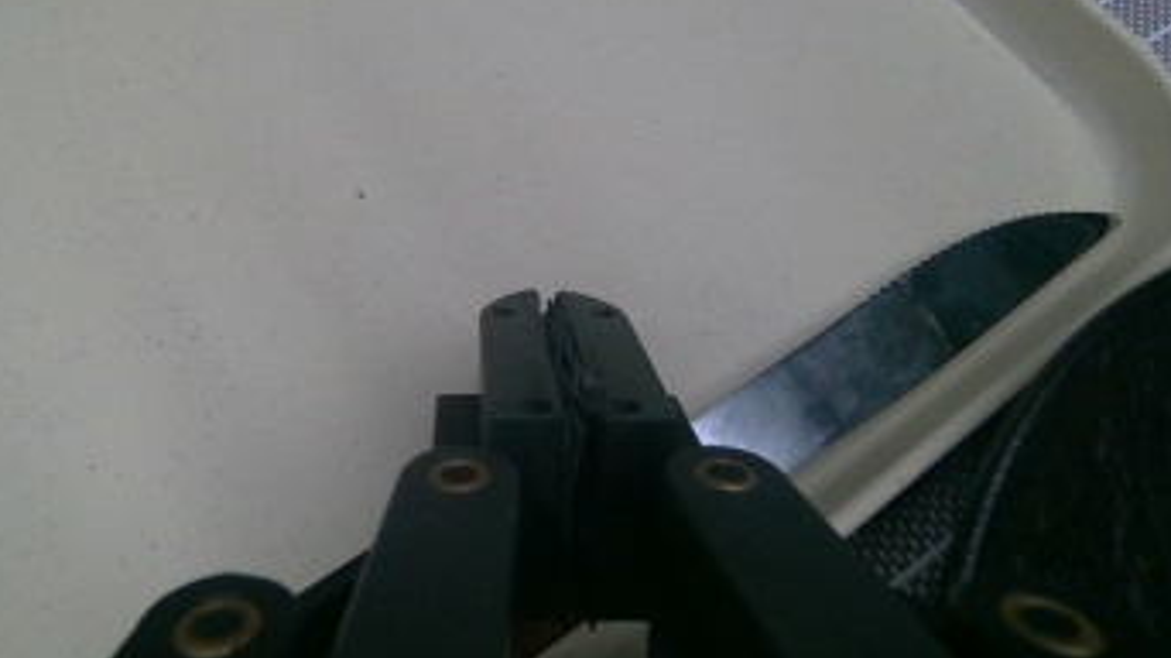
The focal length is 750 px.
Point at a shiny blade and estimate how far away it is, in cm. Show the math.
Pixel: (909, 330)
Edges: (881, 293), (934, 369)
Span in the image = sqrt((934 - 881)**2 + (369 - 293)**2) = 93 px
True span ~ 1.4 cm
Depth = focal length * true span / span in the image = 750 * 1.4 / 93 = 11.3 cm
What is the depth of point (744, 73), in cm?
14.4
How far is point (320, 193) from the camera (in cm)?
12.4
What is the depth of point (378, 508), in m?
0.106
